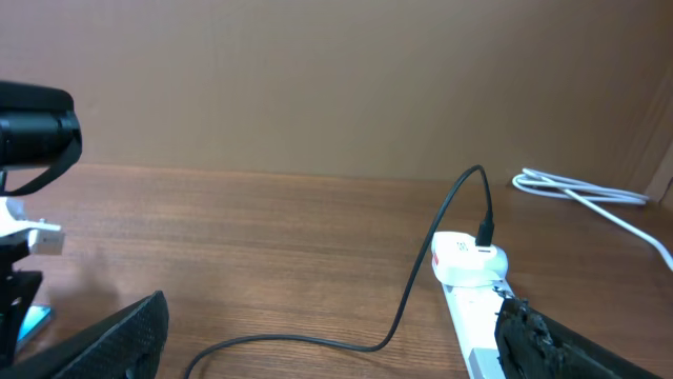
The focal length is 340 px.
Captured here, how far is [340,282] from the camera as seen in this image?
0.380 metres

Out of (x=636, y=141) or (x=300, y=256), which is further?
(x=636, y=141)

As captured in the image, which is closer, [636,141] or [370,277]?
[370,277]

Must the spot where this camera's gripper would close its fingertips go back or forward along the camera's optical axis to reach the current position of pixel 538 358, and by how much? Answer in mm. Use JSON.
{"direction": "back", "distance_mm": 18}

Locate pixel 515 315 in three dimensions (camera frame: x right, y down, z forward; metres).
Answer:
(0.047, 0.032, 0.086)

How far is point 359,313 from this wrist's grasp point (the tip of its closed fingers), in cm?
26.1

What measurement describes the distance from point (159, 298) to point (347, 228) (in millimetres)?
396

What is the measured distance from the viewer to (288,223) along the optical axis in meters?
0.487

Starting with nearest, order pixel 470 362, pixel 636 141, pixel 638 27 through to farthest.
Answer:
pixel 470 362 < pixel 638 27 < pixel 636 141

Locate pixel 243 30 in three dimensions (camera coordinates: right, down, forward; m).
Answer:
(-0.143, -0.252, 0.540)

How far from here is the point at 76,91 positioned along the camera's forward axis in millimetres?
595

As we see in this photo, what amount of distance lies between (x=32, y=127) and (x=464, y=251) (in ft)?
1.273

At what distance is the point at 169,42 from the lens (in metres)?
0.553

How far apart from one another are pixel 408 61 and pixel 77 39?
0.545 m

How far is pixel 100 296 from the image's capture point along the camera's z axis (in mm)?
346

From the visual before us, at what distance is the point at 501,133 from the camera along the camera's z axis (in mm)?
597

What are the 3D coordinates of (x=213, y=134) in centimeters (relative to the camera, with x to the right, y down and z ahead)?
(-21.7, -9.9, 62.0)

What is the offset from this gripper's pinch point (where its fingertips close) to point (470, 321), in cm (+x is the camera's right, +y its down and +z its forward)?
(12.3, 8.4, 20.8)

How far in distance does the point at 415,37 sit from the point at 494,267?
375 mm

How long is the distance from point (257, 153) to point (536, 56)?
1.629 feet

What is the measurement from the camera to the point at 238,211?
0.513 m

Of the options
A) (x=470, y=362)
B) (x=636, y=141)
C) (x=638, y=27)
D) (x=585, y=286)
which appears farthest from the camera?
(x=636, y=141)

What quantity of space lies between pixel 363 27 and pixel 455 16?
0.142m

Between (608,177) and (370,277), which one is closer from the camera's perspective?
(370,277)

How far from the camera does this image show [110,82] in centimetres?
58.7

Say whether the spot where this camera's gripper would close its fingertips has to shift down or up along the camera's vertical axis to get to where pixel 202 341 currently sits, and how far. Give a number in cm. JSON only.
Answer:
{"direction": "down", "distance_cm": 10.1}

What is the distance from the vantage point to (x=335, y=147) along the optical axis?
0.622 m
